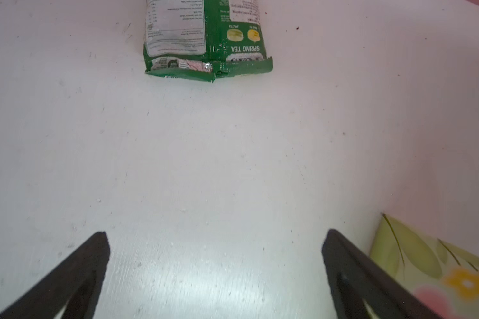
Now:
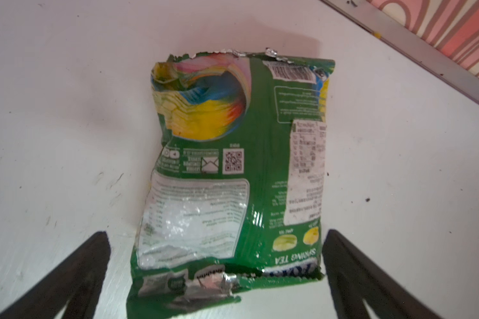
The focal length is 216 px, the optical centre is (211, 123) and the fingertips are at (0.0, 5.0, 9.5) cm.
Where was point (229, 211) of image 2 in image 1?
[194, 10]
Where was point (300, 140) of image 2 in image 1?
out of view
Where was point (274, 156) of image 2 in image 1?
out of view
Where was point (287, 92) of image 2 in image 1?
out of view
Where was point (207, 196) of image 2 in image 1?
out of view
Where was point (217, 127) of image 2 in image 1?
out of view
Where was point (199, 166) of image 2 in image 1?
out of view
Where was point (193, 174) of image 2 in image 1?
out of view
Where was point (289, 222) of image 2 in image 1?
[234, 19]
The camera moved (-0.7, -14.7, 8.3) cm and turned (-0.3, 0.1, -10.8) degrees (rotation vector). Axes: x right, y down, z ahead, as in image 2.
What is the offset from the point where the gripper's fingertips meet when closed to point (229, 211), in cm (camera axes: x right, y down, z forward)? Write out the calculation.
In image 1: (194, 10)
Lens distortion: small, but non-square pixels can throw off triangulation
Estimated depth ≈ 11.8 cm
Right of the camera ≈ 1.0 cm
Down from the camera ≈ 4.5 cm
Offset = (right, down, depth) − fingertips = (1.0, 4.5, 11.8) − (0.0, 5.0, 9.5) = (1.0, -0.5, 2.3) cm
Between the fingers? no
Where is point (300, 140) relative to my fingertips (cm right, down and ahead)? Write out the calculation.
In image 1: out of view, so can't triangulate
Estimated depth ≈ 13.0 cm
Right of the camera = (x − centre x) × depth ÷ focal length = (300 − 211) × 13.0 ÷ 216 = 5.4 cm
Down from the camera = (y − centre y) × depth ÷ focal length = (140 − 123) × 13.0 ÷ 216 = 1.0 cm
Offset = (right, down, depth) − fingertips = (5.4, 1.0, 13.0) − (0.0, 5.0, 9.5) = (5.4, -4.0, 3.5) cm
Between the fingers? no
